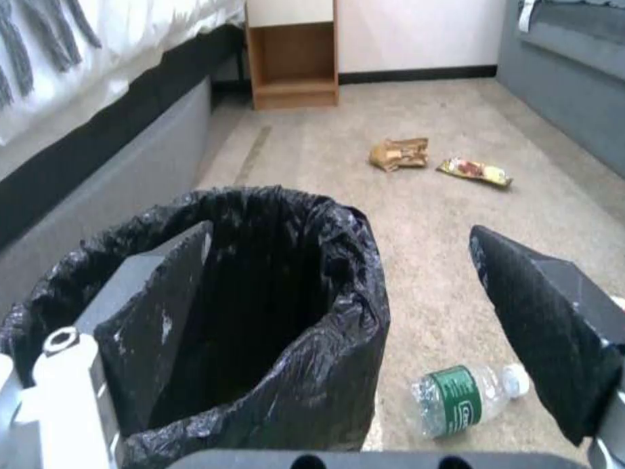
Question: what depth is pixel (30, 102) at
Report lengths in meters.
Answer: About 0.423 m.

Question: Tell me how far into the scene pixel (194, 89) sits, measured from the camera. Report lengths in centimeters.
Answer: About 105.9 cm.

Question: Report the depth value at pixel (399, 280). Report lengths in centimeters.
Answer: About 66.9 cm.

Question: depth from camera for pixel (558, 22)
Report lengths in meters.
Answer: About 1.092 m.

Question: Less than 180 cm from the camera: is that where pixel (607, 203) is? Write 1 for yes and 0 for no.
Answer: 1

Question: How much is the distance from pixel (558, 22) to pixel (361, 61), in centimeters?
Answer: About 87.1 cm.

